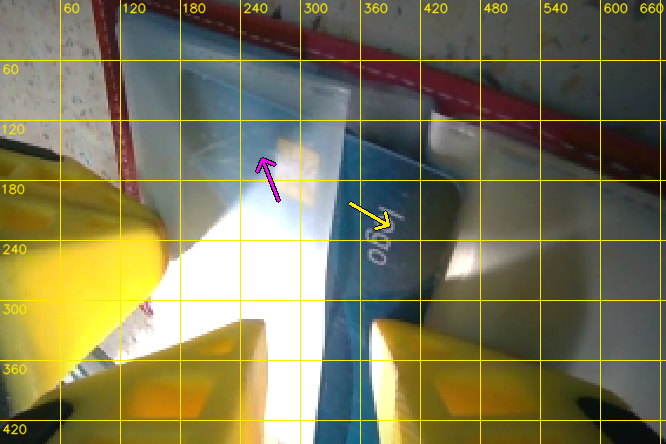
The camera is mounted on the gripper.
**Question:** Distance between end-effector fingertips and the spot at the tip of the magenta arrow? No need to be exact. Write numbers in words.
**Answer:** Three centimetres.

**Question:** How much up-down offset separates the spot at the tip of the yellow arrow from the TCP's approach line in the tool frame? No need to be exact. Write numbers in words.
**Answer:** Up three centimetres.

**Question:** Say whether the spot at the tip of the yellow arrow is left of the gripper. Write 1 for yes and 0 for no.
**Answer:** 0

